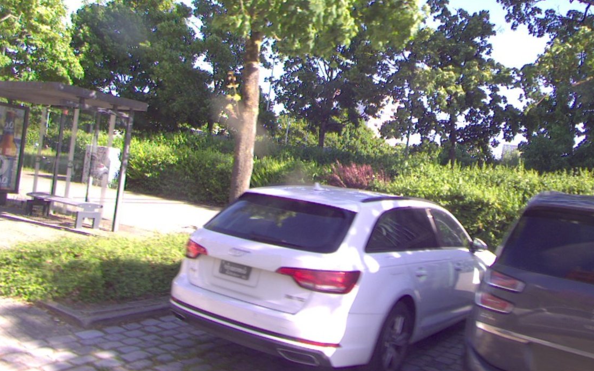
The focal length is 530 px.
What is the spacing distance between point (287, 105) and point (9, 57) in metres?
13.3

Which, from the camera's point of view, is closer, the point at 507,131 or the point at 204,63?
the point at 507,131

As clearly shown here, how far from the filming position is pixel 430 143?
64.9ft

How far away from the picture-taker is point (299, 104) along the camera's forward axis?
22292 millimetres

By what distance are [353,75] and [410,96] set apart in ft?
7.73

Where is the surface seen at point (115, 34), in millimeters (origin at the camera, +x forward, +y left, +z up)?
(33308, 10643, 8686)

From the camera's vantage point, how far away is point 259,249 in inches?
150

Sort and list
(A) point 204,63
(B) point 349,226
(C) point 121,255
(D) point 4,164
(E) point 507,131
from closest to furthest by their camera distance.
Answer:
1. (B) point 349,226
2. (C) point 121,255
3. (D) point 4,164
4. (E) point 507,131
5. (A) point 204,63

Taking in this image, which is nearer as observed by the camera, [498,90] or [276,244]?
[276,244]

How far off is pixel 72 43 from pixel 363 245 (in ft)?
104

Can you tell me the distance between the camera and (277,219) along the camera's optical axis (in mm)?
4687

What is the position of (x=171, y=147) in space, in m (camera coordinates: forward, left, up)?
(23.66, 5.29, 1.57)

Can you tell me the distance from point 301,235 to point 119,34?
28505 millimetres

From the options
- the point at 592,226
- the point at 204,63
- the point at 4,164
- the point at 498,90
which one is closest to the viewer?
the point at 592,226

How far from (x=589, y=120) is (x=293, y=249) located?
4056cm

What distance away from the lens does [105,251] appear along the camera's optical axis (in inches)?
240

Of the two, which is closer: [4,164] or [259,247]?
[259,247]

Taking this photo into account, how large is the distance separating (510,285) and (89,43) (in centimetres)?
3030

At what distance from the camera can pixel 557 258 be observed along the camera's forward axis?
304 cm

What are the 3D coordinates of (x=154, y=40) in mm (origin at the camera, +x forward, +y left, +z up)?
(30759, 7761, 7740)

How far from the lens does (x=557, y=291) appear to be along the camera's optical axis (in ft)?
9.21

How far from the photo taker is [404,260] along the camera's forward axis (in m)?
4.23

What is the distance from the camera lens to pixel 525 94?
1404cm
